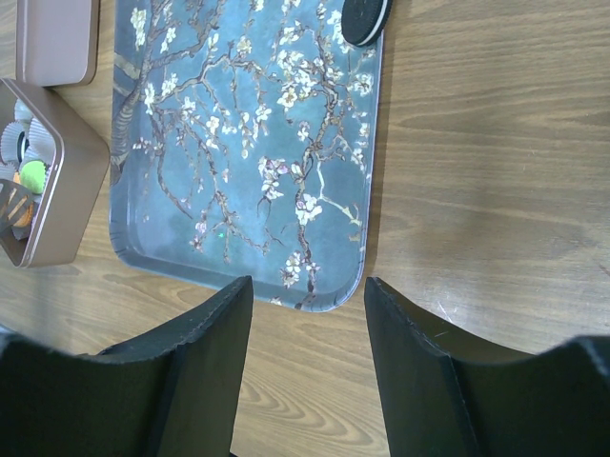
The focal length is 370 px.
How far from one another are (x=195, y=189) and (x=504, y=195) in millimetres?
268

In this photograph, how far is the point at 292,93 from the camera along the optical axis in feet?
0.997

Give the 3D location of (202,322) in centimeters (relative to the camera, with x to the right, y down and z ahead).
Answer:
(-2.7, 2.3, 9.3)

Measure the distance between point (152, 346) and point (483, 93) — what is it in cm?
24.6

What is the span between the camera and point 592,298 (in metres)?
0.215

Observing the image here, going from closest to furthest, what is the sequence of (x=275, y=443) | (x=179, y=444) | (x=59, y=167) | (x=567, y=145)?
(x=179, y=444) < (x=567, y=145) < (x=275, y=443) < (x=59, y=167)

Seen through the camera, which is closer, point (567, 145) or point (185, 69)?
point (567, 145)

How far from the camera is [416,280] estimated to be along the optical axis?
266mm

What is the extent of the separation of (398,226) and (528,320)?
10.2 centimetres

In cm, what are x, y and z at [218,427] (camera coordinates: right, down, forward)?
(-2.3, 5.1, 9.5)

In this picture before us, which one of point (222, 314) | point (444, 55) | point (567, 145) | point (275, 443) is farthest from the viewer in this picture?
point (275, 443)

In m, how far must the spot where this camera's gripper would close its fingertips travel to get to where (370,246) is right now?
0.141

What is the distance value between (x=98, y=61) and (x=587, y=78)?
49.3cm

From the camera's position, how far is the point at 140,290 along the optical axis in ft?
1.389

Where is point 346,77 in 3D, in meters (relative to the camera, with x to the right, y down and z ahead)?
(0.028, -0.116, 0.280)

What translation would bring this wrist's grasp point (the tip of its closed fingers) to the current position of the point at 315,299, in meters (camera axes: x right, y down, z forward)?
(0.006, 0.037, 0.147)

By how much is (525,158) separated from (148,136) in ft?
1.165

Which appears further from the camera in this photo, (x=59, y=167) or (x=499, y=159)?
(x=59, y=167)

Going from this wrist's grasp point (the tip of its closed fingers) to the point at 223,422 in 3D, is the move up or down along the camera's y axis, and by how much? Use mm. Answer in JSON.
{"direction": "down", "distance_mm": 35}

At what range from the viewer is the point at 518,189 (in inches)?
9.13

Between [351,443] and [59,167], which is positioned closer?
[351,443]

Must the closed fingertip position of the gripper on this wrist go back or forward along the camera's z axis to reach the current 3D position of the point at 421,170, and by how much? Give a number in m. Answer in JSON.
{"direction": "forward", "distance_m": 0.111}

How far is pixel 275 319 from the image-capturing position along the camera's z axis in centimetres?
32.9

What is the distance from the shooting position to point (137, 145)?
408 mm

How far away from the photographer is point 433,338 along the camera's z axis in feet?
0.265

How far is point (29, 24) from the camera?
0.530m

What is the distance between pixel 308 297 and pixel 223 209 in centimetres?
11.7
